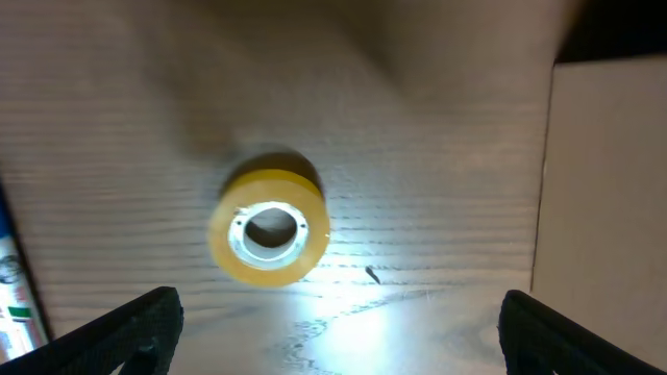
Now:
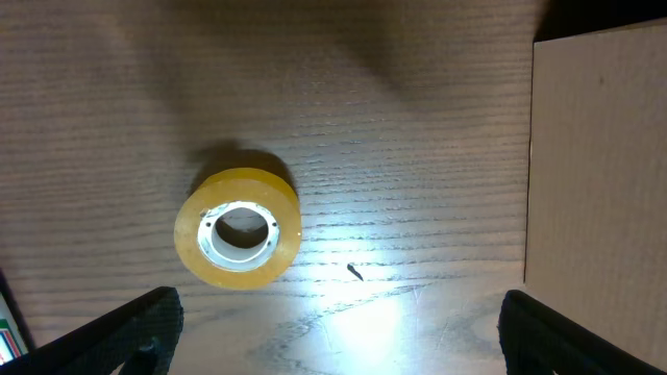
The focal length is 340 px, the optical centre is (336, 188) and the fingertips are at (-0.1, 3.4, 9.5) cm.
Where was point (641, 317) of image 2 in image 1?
[649, 324]
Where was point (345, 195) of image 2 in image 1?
[368, 200]
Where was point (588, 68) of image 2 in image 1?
[612, 95]
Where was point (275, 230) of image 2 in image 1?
[304, 231]
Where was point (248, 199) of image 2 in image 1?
[281, 200]
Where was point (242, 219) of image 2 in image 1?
[268, 219]
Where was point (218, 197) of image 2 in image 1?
[252, 196]
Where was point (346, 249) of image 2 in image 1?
[366, 252]
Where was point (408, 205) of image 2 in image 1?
[426, 213]
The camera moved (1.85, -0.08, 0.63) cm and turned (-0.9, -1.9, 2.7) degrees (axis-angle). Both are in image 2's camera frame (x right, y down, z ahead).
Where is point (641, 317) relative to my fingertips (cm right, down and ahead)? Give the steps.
Same point in image 1: (649, 324)
Lens distortion: small
Without the rotation = (649, 324) rotated by (0.9, 1.9, -2.7) degrees = (675, 307)
Disparity in x = 675 - 641 = 34 px
Pixels from centre = 675 - 336 = 339 px
Depth = (focal length * move right - pixels from centre * move ahead) / disparity = (340 * 1.85 - 339 * 0.63) / 34 = (629 - 213.57) / 34 = 415.43 / 34 = 12.2 cm
Right of the camera: about 11.1 cm
Down from the camera: about 4.7 cm
Offset = (right, down, depth) - fingertips = (11.1, 4.7, 12.2) - (-0.1, 3.4, 9.5) = (11.2, 1.3, 2.7) cm
Between the fingers? no
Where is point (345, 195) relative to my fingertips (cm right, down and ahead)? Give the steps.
Same point in image 1: (368, 200)
Lens distortion: small
Without the rotation = (368, 200) rotated by (0.9, 1.9, -2.7) degrees = (380, 193)
Disparity in x = 380 - 345 = 35 px
Pixels from centre = 380 - 336 = 44 px
Depth = (focal length * move right - pixels from centre * move ahead) / disparity = (340 * 1.85 - 44 * 0.63) / 35 = (629 - 27.72) / 35 = 601.28 / 35 = 17.2 cm
Right of the camera = (x - centre x) * depth / focal length = (345 - 336) * 17.2 / 340 = 0.5 cm
Down from the camera = (y - centre y) * depth / focal length = (195 - 188) * 17.2 / 340 = 0.4 cm
Offset = (right, down, depth) - fingertips = (0.5, 0.4, 17.2) - (-0.1, 3.4, 9.5) = (0.6, -3.0, 7.7) cm
Between the fingers? no
